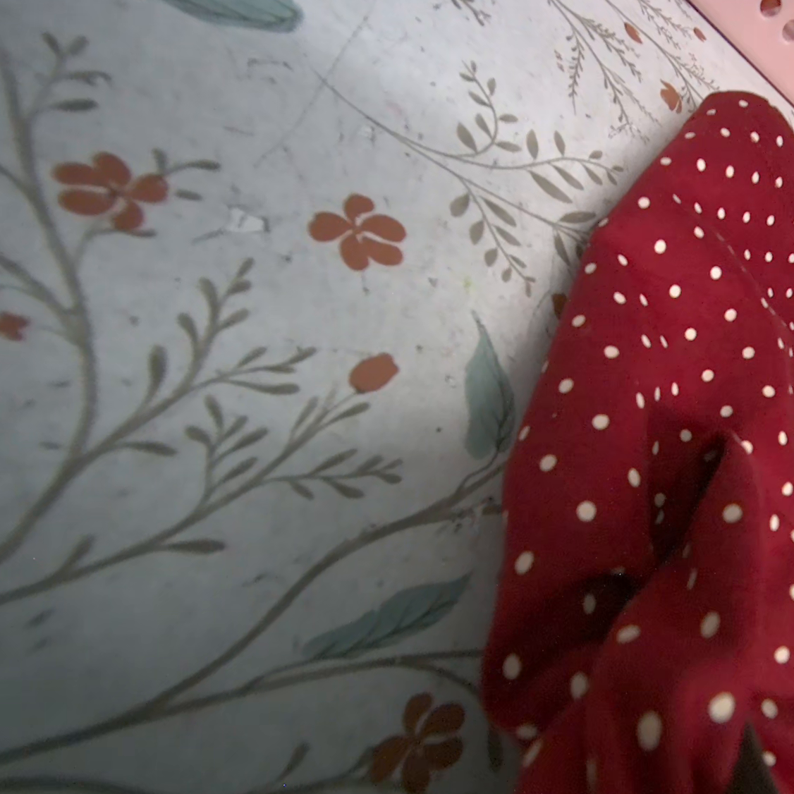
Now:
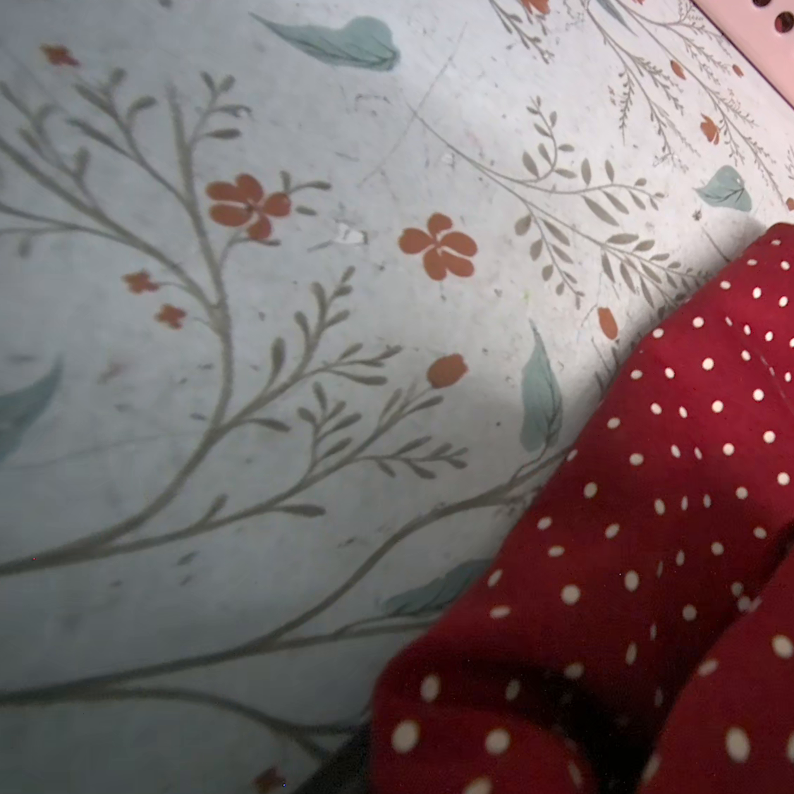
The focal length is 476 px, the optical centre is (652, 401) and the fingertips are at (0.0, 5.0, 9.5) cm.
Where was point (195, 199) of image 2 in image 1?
[38, 185]
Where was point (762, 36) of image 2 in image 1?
out of view
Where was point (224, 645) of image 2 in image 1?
[96, 718]
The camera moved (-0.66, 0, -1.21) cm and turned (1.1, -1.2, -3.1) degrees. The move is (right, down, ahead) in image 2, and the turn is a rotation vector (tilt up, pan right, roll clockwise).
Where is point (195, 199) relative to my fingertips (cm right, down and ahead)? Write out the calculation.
In image 1: (38, 185)
Lens distortion: small
With the camera's turn undone = (38, 185) rotated by (-1.1, 1.2, 3.1) degrees = (81, 170)
Shift in x = 81 - 195 = -114 px
Pixels from centre = 81 - 652 = -571 px
Depth = (focal length * move right - pixels from centre * move ahead) / shift = (476 * (-0.66) - (-571) * (-1.21)) / (-114) = (-314.16 - 690.91) / (-114) = -1005.07 / (-114) = 8.8 cm
Right of the camera: about -8.5 cm
Down from the camera: about -3.5 cm
Offset = (right, down, depth) - fingertips = (-8.5, -3.5, 8.8) - (0.0, 5.0, 9.5) = (-8.5, -8.5, -0.7) cm
Would closing now pinch that exact spot? no
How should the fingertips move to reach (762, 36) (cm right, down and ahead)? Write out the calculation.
In image 1: out of view, so can't triangulate
Depth by eye: about 20.9 cm
Right of the camera: about 4.8 cm
Down from the camera: about -15.1 cm
Offset = (right, down, depth) - fingertips = (4.8, -15.1, 20.9) - (0.0, 5.0, 9.5) = (4.8, -20.1, 11.4) cm
Would closing now pinch that exact spot? no
